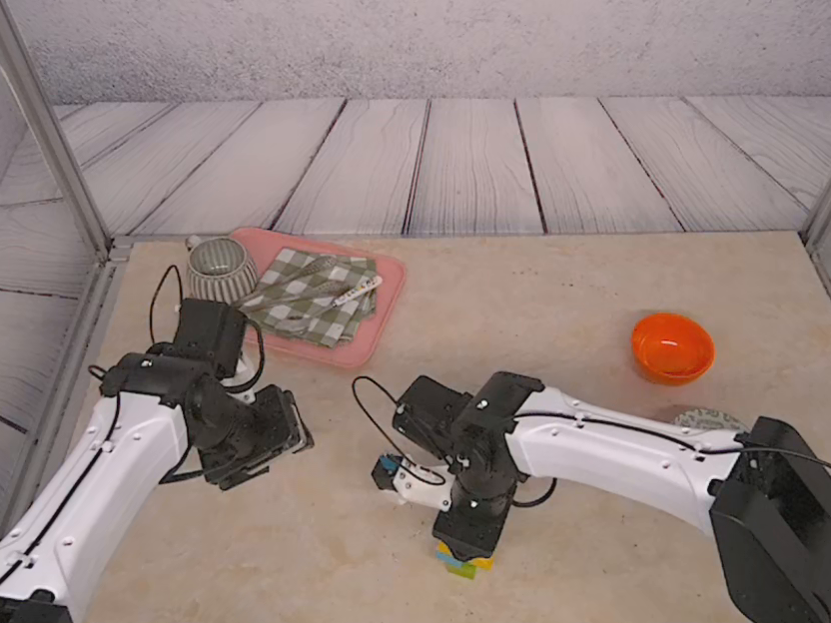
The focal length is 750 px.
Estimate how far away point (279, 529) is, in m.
0.924
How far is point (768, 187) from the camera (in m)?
1.205
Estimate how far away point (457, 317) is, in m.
1.138
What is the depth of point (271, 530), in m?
0.924
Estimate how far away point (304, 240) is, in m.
1.267
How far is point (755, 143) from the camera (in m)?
1.142
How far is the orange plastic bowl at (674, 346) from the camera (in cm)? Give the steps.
Endpoints: (645, 318), (702, 375)
True span ≈ 10.7 cm
Apparent span = √((702 - 645)² + (375 - 318)²) = 81 px
Distance = focal length · true span / apparent span = 750 · 10.7 / 81 = 99.1 cm
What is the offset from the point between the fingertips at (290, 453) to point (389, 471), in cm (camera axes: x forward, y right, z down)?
-4.4, 11.2, 1.0
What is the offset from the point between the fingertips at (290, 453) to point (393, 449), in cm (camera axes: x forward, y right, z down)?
-4.8, 11.6, -1.4
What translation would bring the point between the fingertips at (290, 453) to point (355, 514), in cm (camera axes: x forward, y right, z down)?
9.2, 6.5, 9.5
